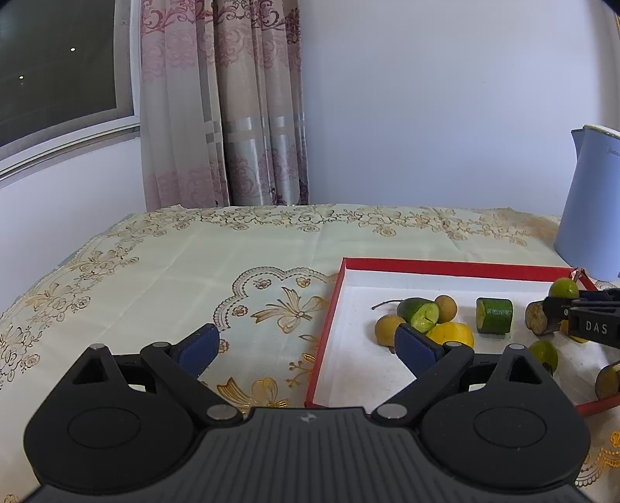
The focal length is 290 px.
Q: What's the depth of the spot at pixel column 200, row 275 in this frame? In metres, please. Format: JSON
A: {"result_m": 0.366}
Q: From this vantage point, how far off is the spot at pixel column 529, row 114? In metres, please. Format: JSON
A: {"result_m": 0.700}
Q: Report the point-to-point distance between the spot at pixel column 200, row 275 and the spot at pixel column 529, row 114. In metres, please. Format: JSON
A: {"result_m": 1.108}
Q: Can you tell how far the spot at pixel column 372, row 50 is from the camera? In metres, please. Format: JSON
A: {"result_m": 0.894}
